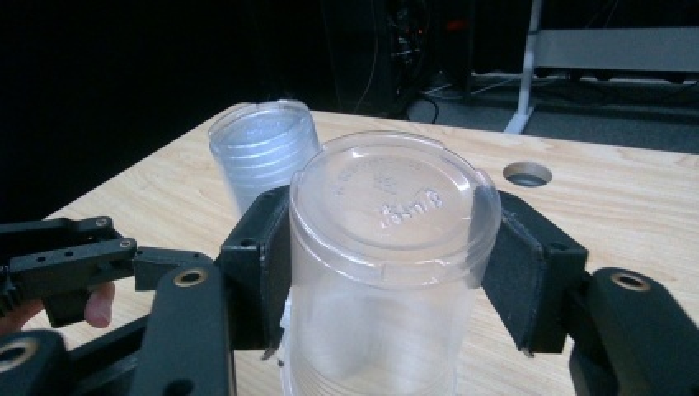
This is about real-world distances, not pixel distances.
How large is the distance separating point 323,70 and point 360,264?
1.869 m

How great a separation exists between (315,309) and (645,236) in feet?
1.130

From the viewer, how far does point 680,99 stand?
5.233 ft

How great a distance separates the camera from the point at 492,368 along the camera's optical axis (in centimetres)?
24.1

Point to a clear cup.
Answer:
(388,254)

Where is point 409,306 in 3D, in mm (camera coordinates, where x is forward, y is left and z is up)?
(76, -13, -23)

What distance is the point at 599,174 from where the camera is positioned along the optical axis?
379mm

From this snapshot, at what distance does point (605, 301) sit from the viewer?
0.199ft

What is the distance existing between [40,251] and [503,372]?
0.276 metres

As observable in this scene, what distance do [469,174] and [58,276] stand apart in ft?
0.606

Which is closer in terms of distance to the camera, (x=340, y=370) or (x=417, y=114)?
(x=340, y=370)

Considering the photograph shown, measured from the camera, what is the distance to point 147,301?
33.5cm

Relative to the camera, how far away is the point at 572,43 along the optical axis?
140.9 cm

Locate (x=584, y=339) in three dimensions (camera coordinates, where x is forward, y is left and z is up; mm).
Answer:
(67, -44, -27)

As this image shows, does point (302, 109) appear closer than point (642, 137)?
Yes

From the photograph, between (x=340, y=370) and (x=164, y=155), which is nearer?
(x=340, y=370)

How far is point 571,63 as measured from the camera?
4.784 ft

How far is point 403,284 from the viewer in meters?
0.073
